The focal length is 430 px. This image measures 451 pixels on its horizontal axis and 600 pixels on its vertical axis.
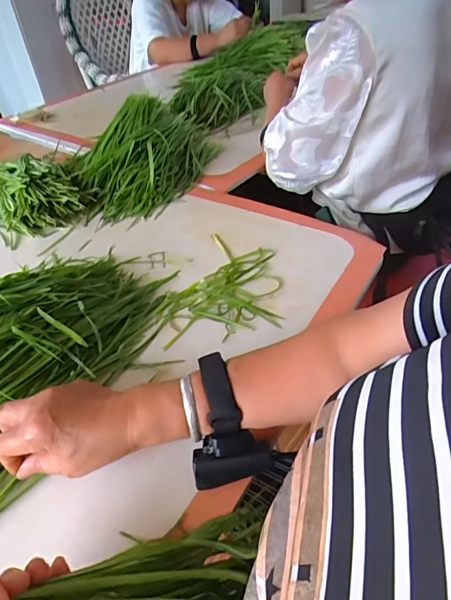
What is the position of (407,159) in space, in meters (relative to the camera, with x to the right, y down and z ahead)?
(0.336, -0.260, 0.786)

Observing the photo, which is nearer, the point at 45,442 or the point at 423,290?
the point at 423,290

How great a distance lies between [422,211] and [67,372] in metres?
0.75

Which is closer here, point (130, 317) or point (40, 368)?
point (40, 368)

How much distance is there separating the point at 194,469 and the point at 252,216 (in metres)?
0.45

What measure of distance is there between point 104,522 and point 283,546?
0.542 ft

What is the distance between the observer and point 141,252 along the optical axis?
655mm

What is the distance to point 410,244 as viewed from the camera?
88.7 cm

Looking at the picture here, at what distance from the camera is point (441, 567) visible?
0.17 meters

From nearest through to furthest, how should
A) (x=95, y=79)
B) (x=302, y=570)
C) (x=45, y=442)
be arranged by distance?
(x=302, y=570), (x=45, y=442), (x=95, y=79)

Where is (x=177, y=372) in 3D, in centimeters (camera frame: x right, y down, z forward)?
(-5.4, 8.1, 47.4)

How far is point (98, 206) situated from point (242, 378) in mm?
518

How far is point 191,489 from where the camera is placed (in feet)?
1.20

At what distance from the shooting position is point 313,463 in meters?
0.25

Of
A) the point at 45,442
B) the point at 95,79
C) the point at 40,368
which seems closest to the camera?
the point at 45,442

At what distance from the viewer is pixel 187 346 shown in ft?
1.65

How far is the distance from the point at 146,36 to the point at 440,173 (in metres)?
1.41

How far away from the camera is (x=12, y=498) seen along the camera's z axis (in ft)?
1.22

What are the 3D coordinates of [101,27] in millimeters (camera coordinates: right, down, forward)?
(-607, -1333, 2079)

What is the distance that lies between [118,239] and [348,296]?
36.7 centimetres

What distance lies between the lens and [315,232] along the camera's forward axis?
669 millimetres

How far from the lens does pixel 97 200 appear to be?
29.86 inches

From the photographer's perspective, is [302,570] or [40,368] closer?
[302,570]
